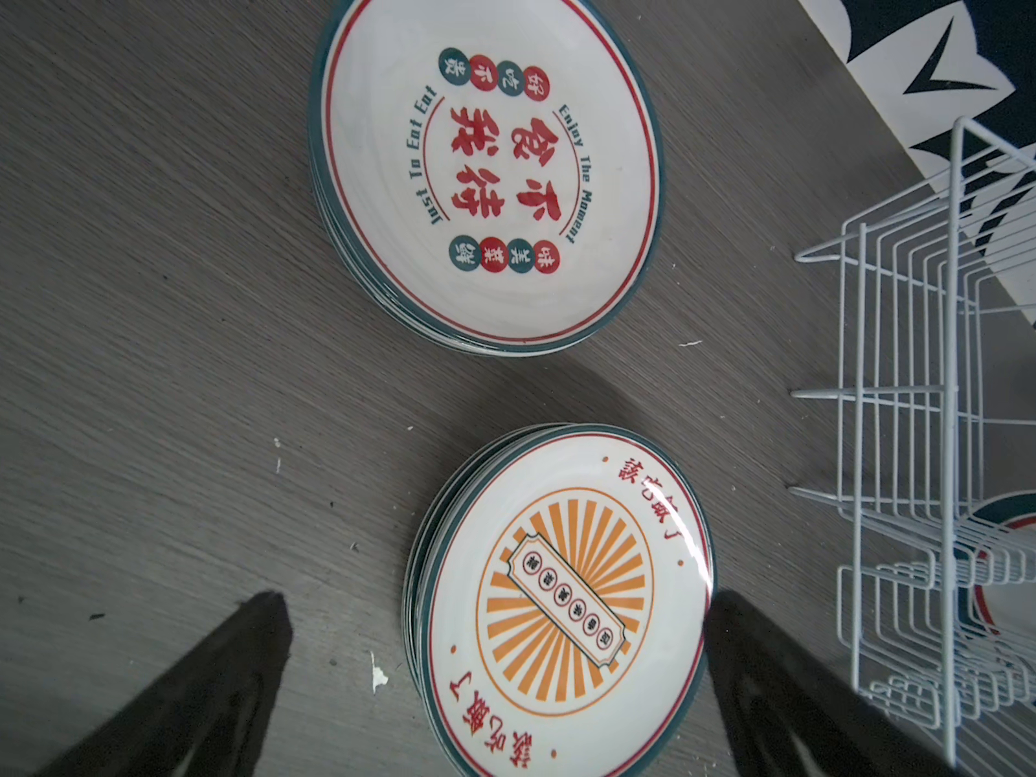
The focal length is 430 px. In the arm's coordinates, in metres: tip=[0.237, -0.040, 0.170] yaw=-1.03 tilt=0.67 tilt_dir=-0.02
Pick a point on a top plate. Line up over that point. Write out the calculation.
Top plate: pixel (485, 138)
Where the gripper would land: (376, 497)
Error right in the picture: about 0.049 m
Error up in the picture: about 0.181 m
Picture right, in the arm's axes = (cos(yaw), sin(yaw)) = (cos(-1.03), sin(-1.03)) = (0.515, -0.857)
Picture up, in the arm's axes = (-sin(yaw), cos(yaw)) = (0.857, 0.515)
Move = error right * picture right + error up * picture up = 0.049 * (0.515, -0.857) + 0.181 * (0.857, 0.515) = (0.180, 0.051) m
New position = tip + move = (0.237, -0.040) + (0.180, 0.051) = (0.417, 0.011) m
Distance to move = sqrt(0.180^2 + 0.051^2) = 0.187 m
Lined up before the move (within 0.02 m)? 0.187 >= 0.02, so no
